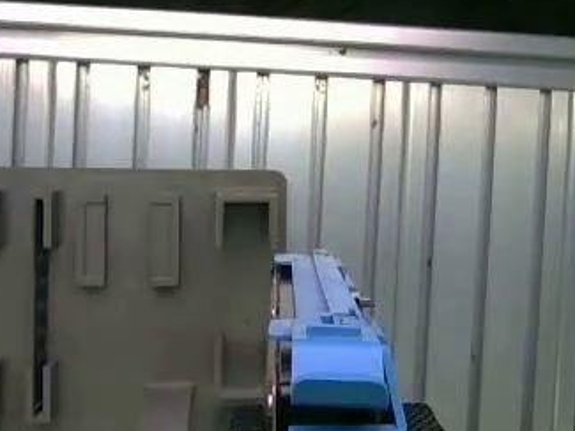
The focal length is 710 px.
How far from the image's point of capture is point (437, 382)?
1.644 ft

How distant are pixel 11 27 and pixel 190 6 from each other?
872 mm

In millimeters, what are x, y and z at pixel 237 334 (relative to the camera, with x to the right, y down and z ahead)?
(-33, 79, 473)

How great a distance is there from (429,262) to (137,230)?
0.662ft

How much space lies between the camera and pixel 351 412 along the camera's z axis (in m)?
0.129

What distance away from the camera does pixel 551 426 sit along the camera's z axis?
51.4cm

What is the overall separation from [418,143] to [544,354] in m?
0.175

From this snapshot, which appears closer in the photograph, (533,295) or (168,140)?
(168,140)

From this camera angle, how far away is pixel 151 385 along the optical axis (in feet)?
1.548

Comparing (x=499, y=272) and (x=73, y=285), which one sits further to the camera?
(x=499, y=272)

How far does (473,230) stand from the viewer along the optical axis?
0.495m

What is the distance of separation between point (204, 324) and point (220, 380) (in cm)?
3.8

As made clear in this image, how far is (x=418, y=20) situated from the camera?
52.08 inches

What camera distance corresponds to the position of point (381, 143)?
485 mm

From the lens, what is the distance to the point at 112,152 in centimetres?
46.5

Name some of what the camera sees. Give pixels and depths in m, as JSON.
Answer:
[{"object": "fixture", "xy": [124, 301], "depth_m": 0.465}, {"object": "disk", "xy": [333, 414], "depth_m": 0.129}]

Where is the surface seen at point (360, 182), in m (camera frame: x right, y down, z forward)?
(0.050, -0.023, 0.484)

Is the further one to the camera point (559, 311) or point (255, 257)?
point (559, 311)
